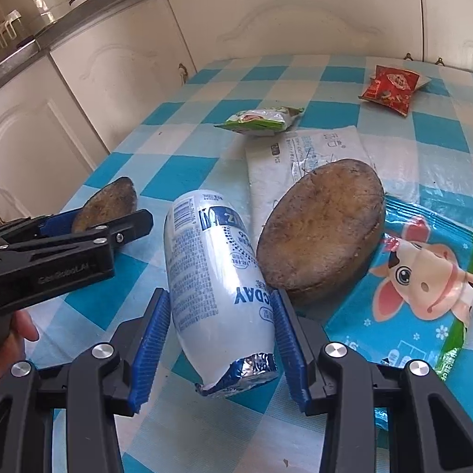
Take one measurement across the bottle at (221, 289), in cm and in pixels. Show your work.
True size ~ 3.8 cm
Opposite edges: (171, 308), (262, 275)
Size in pixels = sqrt((262 - 171)**2 + (308 - 275)**2) = 97 px
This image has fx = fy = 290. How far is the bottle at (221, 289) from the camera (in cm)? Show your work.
Distance = focal length * true size / size in pixels = 290 * 3.8 / 97 = 11.4 cm
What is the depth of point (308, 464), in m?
0.090
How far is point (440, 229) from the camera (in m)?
0.123
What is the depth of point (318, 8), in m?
0.311
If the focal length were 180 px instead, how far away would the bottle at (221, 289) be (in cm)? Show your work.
Distance = focal length * true size / size in pixels = 180 * 3.8 / 97 = 7.1 cm
